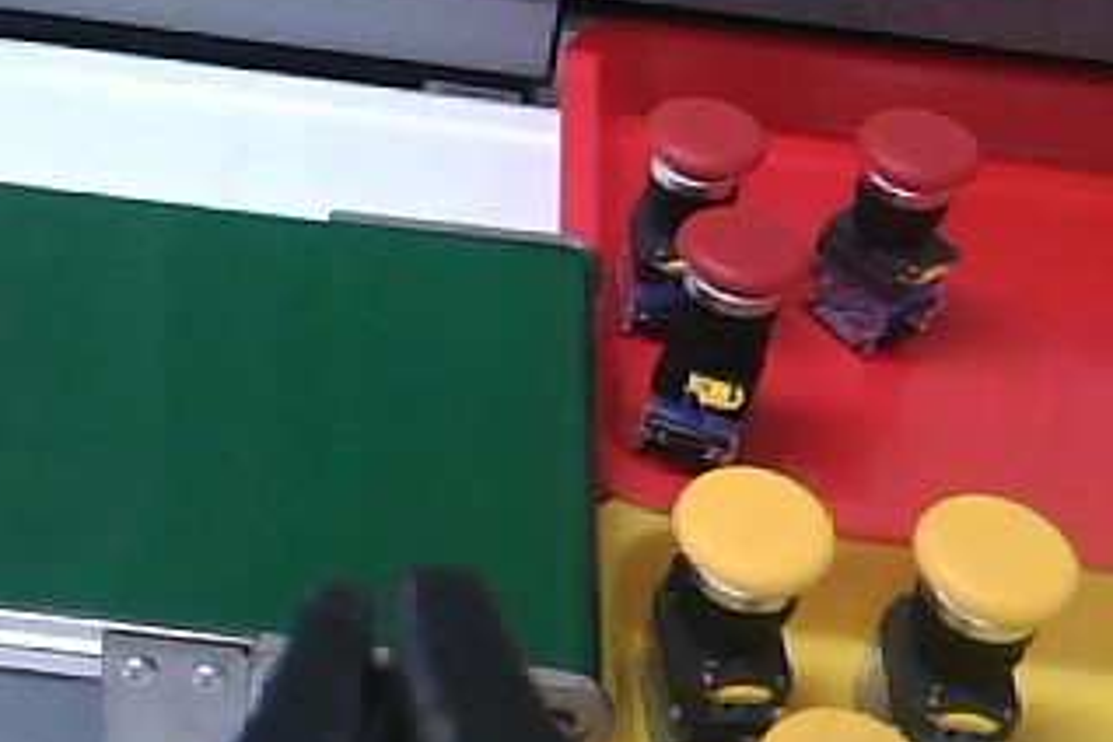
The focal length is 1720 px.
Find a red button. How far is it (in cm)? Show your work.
Location: (712, 141)
Endpoints: (652, 141), (764, 141)
Span in the image = 764 - 652 = 112 px
Real span ≈ 3.5 cm
Depth = focal length * real span / span in the image = 1720 * 3.5 / 112 = 53.8 cm
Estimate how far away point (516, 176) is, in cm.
63.8
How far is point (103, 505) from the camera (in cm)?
40.7
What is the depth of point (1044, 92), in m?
0.642
